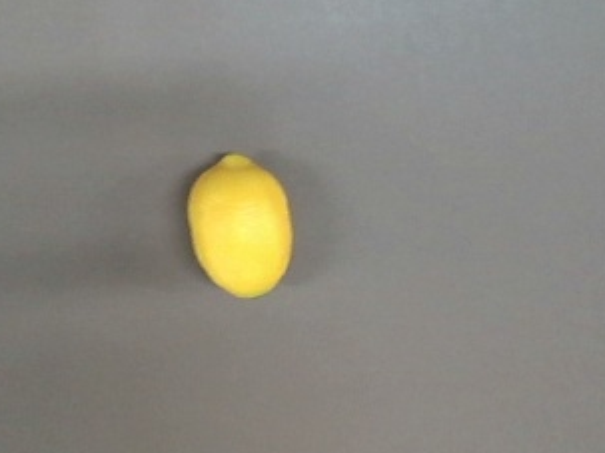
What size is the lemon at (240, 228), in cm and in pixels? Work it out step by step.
Actual size ~ 8.9 cm
Endpoints: (228, 154), (252, 296)
Apparent size = sqrt((252 - 228)**2 + (296 - 154)**2) = 144 px
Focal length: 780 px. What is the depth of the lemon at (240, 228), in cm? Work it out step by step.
Depth = focal length * actual size / apparent size = 780 * 8.9 / 144 = 48.2 cm
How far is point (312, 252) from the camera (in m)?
0.53
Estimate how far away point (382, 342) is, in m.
0.54
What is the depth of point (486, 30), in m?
0.49
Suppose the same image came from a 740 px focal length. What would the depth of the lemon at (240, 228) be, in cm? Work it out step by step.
Depth = focal length * actual size / apparent size = 740 * 8.9 / 144 = 45.7 cm
